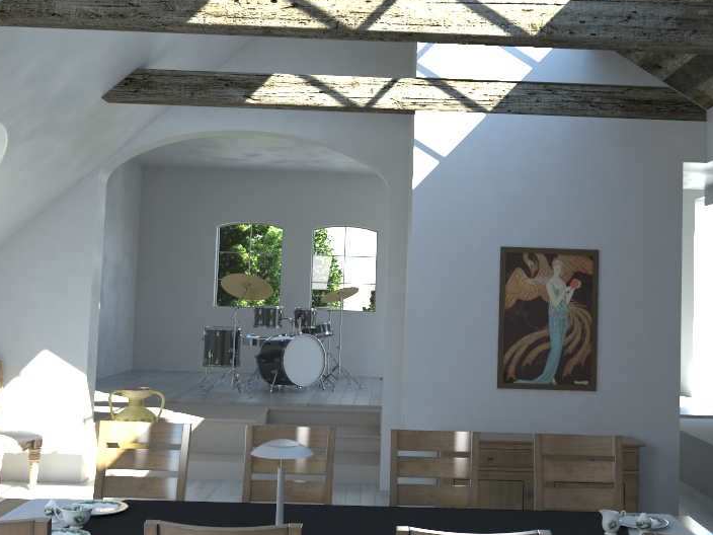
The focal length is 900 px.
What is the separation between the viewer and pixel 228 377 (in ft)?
40.6

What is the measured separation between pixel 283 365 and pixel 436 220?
176 inches

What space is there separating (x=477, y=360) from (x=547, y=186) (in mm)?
1396

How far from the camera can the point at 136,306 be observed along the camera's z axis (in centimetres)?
1319

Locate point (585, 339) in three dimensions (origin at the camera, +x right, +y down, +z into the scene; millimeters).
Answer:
(1704, 538, 6607)

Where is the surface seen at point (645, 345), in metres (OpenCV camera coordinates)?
(2.15, 0.58, 6.60)

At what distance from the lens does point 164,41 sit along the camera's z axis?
6713 millimetres

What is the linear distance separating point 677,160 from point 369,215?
6.87m

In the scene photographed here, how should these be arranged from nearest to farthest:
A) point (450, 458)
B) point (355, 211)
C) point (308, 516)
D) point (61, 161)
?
point (308, 516), point (450, 458), point (61, 161), point (355, 211)

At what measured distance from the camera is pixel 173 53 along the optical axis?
23.1 feet

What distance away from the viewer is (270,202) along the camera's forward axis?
13.2m

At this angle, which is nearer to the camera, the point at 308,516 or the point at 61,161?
the point at 308,516

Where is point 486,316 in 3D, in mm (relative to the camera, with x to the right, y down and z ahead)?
(967, 364, 6639)

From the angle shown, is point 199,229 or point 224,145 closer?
point 224,145

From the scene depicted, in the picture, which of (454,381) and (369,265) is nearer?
(454,381)

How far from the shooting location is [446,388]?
6631 mm

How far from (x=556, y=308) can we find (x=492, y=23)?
102 inches

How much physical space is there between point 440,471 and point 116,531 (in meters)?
1.73

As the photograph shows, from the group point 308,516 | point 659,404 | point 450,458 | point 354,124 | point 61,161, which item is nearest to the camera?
point 308,516

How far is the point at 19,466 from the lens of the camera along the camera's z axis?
7986 millimetres

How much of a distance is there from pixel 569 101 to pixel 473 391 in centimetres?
230

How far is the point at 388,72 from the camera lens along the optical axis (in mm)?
7994

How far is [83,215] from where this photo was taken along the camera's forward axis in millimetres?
8036
